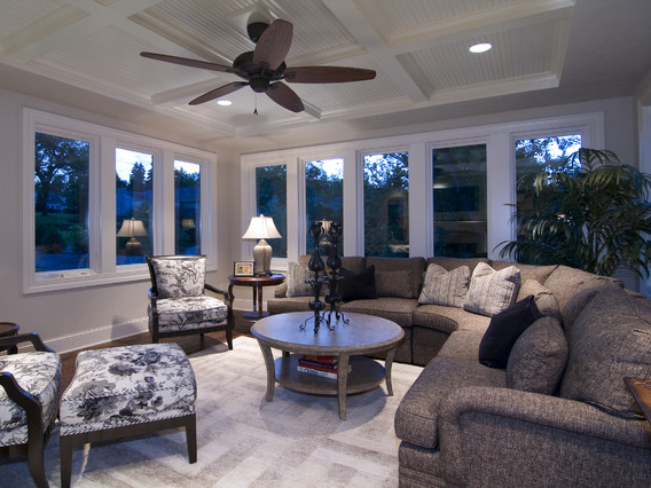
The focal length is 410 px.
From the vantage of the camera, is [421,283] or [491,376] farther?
[421,283]

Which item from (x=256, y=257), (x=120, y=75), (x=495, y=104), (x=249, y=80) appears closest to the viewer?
(x=249, y=80)

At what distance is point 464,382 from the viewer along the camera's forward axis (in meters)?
2.01

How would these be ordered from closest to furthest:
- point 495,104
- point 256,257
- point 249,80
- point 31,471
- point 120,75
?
1. point 31,471
2. point 249,80
3. point 120,75
4. point 495,104
5. point 256,257

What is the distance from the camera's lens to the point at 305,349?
8.15 ft

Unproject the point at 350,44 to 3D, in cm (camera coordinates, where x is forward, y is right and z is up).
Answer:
(315, 19, 154)

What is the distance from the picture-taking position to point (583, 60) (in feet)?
10.3

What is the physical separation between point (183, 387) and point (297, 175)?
410 cm

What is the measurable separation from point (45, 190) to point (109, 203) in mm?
636

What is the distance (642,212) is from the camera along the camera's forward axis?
125 inches

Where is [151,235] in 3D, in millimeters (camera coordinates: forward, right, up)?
(5110, -2219, 110)

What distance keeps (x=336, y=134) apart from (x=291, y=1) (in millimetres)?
2718

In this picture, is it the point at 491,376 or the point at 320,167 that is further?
the point at 320,167

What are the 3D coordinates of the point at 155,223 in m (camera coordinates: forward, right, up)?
(5.12, -2.18, 0.26)

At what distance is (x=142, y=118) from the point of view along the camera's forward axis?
4.53 metres

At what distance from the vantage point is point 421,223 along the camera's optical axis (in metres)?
4.90

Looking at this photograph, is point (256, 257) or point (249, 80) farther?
point (256, 257)

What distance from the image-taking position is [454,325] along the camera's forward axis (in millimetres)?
3354

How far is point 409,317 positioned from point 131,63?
10.7 feet

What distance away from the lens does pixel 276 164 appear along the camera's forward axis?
599cm

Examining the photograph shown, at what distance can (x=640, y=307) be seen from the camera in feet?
5.52

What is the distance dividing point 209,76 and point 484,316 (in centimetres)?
316

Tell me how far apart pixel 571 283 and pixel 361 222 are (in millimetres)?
2881
